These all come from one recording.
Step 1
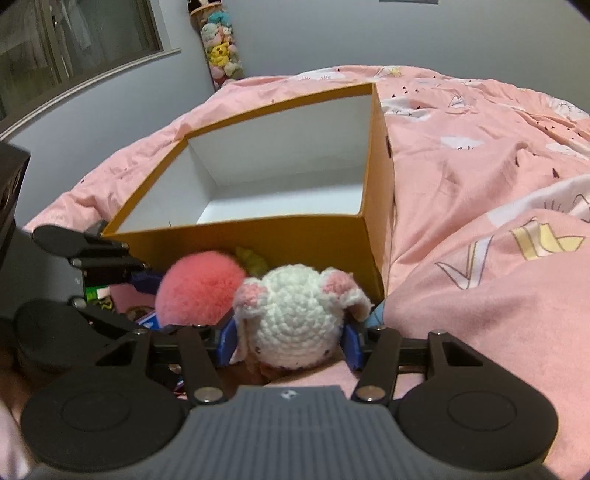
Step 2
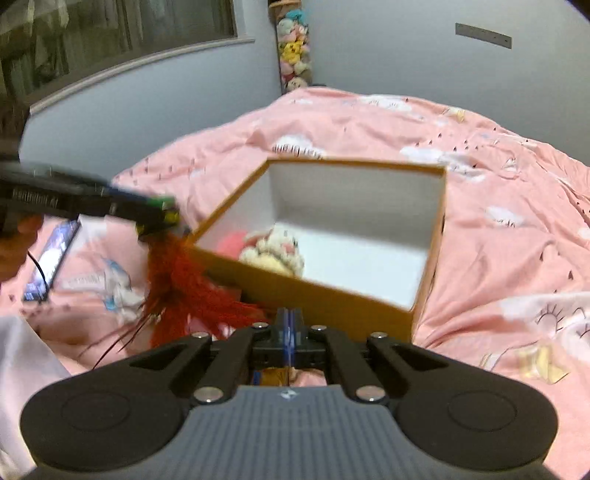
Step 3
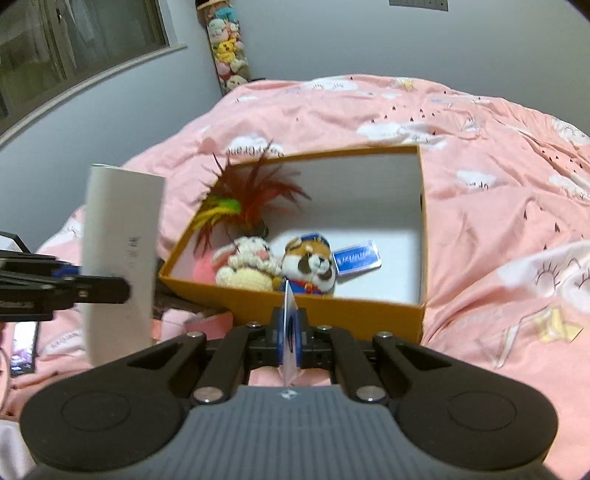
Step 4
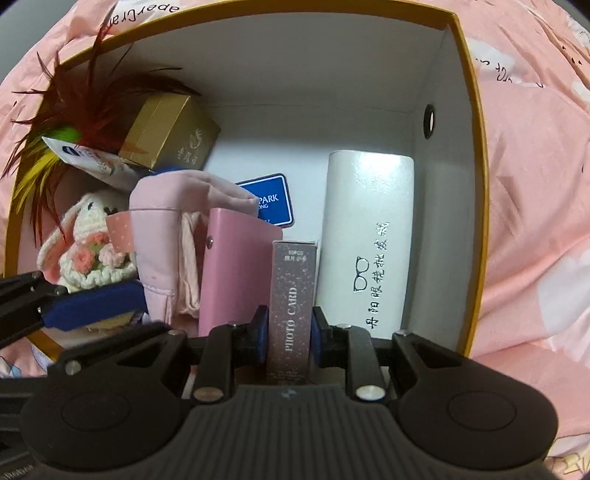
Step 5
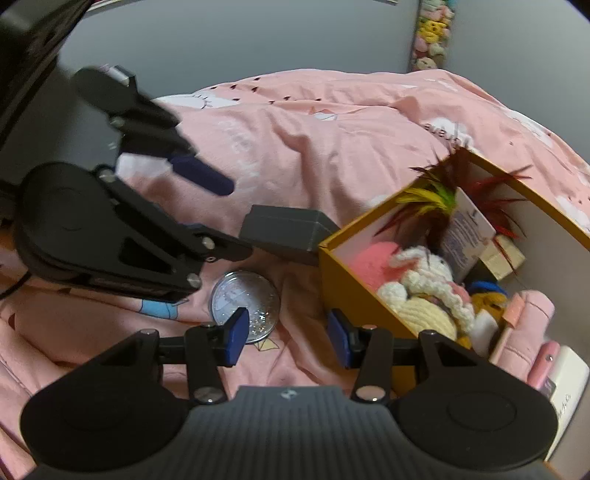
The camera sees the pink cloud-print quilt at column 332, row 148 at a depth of 10.6in.
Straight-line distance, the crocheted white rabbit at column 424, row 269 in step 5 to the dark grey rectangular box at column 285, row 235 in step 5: 4.7in.
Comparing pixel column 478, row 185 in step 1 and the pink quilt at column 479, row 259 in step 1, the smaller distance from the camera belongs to the pink quilt at column 479, row 259 in step 1.
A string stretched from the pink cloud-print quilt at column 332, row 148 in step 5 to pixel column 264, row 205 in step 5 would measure 3.6in.
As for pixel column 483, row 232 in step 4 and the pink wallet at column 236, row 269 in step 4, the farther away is the pink wallet at column 236, row 269 in step 4.
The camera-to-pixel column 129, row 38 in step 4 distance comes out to 4.9in.
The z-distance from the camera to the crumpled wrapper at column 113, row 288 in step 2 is 13.4in.
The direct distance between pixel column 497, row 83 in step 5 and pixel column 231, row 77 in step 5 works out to 72.5in.
